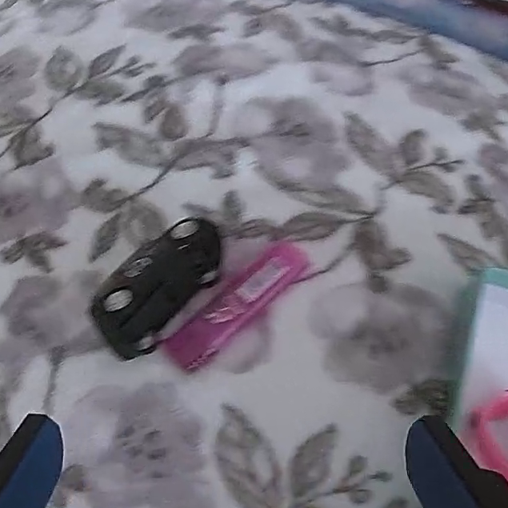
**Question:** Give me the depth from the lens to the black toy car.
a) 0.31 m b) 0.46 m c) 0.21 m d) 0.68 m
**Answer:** c)

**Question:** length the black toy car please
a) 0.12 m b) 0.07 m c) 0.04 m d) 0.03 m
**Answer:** b)

